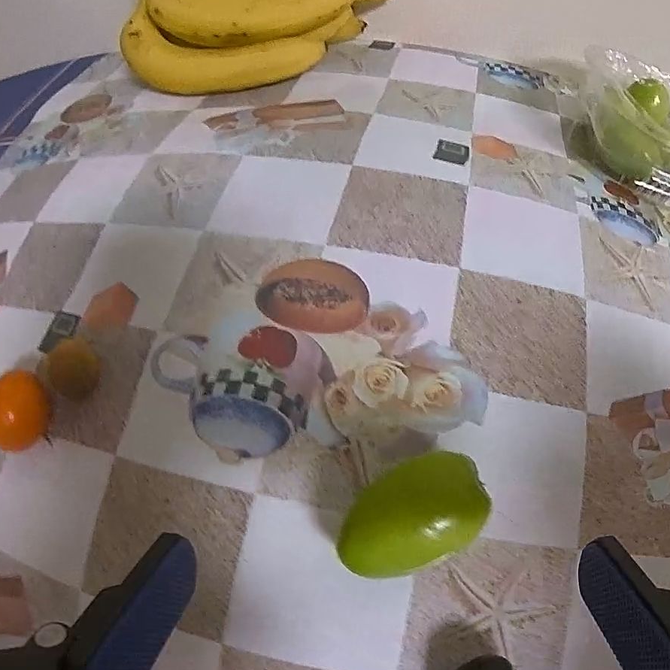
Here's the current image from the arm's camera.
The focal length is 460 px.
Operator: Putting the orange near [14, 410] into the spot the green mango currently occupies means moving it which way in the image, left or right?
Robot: Right.
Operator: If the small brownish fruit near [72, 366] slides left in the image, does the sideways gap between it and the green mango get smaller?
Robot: No.
